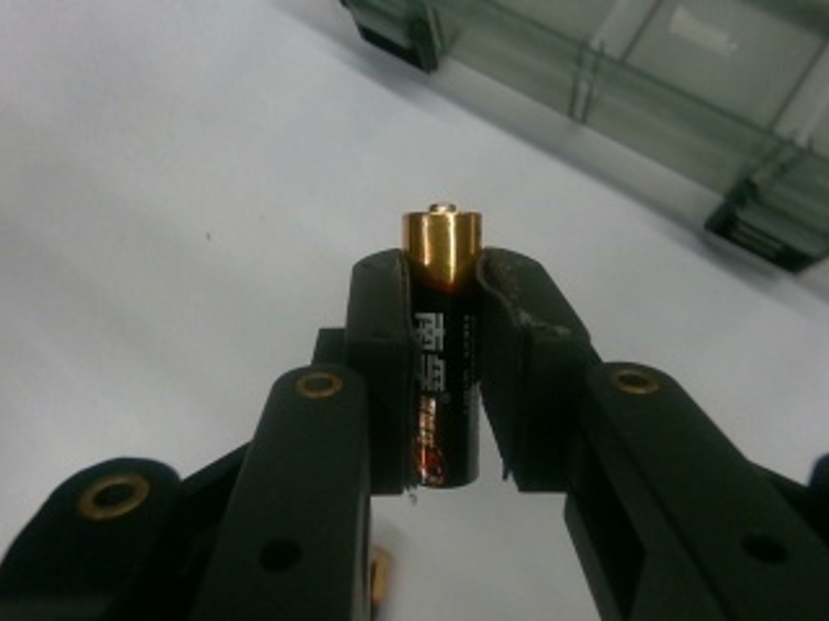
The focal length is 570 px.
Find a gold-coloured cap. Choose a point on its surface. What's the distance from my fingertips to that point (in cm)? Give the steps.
Where the fingertips would meet: at (445, 343), depth ≈ 11.2 cm
Gold-coloured cap: at (441, 231), depth ≈ 8.8 cm
Forward = object depth - fingertip depth = 8.8 - 11.2 = -2.4 cm
Right of the fingertips ≈ -0.2 cm
Down from the fingertips ≈ -1.9 cm
Straight-line distance = sqrt(forward^2 + right^2 + down^2) = sqrt((-2.4)^2 + (-0.2)^2 + (-1.9)^2) = 3.1 cm
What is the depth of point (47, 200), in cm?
20.6
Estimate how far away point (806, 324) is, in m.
0.149
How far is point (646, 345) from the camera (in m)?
0.157
